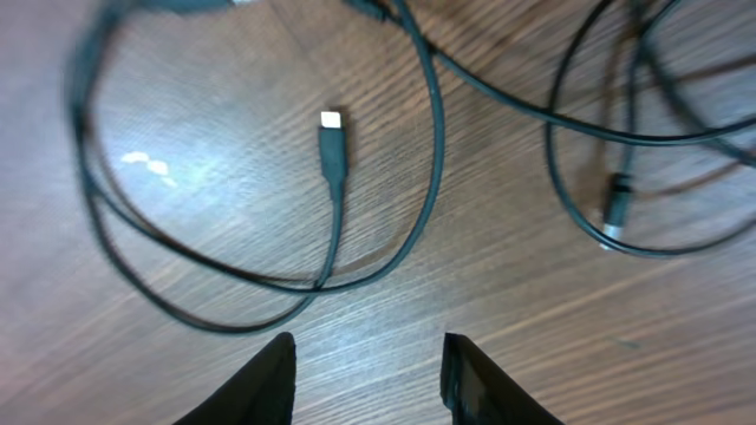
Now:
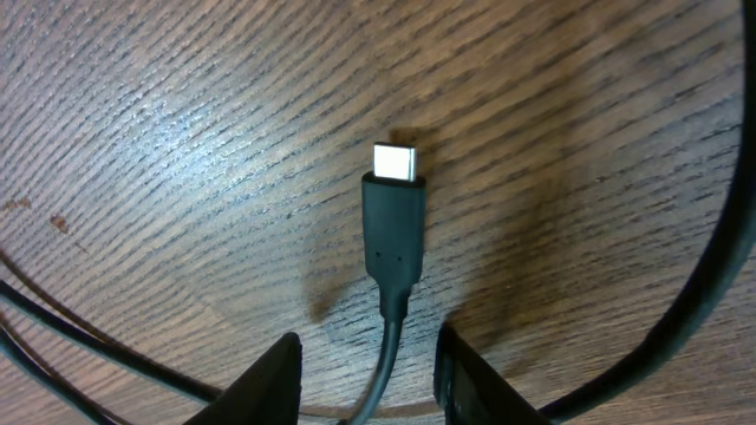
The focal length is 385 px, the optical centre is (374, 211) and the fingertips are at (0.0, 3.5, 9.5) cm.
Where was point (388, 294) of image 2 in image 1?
[333, 185]
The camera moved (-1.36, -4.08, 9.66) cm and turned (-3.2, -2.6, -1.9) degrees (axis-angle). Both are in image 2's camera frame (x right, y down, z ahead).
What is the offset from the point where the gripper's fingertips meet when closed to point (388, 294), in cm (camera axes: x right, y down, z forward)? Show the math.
Same point in image 1: (333, 185)
Lens distortion: small
Without the rotation = (333, 185) rotated by (3.2, 2.6, 1.9) degrees = (352, 162)
Shift in y = 162 − 294 = -132 px
Pixels from centre = 162 − 211 = -49 px
Depth = (focal length × move down − pixels from centre × move ahead) ÷ shift = (385 × (-4.08) − (-49) × 9.66) ÷ (-132) = (-1570.8 − (-473.34)) ÷ (-132) = -1097.46 ÷ (-132) = 8.3 cm
Right of the camera = (x − centre x) × depth ÷ focal length = (388 − 374) × 8.3 ÷ 385 = 0.3 cm
Down from the camera = (y − centre y) × depth ÷ focal length = (294 − 211) × 8.3 ÷ 385 = 1.8 cm
From the fingertips = (right, down, depth) − fingertips = (0.3, 1.8, 8.3) − (0.0, 3.5, 9.5) = (0.3, -1.7, -1.2) cm
Between the fingers? no
